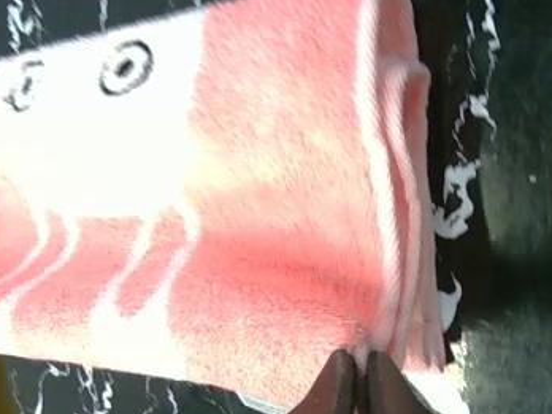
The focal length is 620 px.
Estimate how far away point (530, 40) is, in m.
0.156
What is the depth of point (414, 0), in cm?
16.8
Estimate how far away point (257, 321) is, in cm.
16.1
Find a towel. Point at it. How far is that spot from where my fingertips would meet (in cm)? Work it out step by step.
Where the fingertips would meet: pixel (360, 367), depth ≈ 14.9 cm
Towel: pixel (183, 195), depth ≈ 19.3 cm
Ahead = object depth − fingertip depth = 19.3 − 14.9 = 4.4 cm
Right of the fingertips ≈ -5.6 cm
Down from the fingertips ≈ -4.7 cm
Total distance = √(ahead² + right² + down²) = √(4.4² + (-5.6)² + (-4.7)²) = 8.5 cm
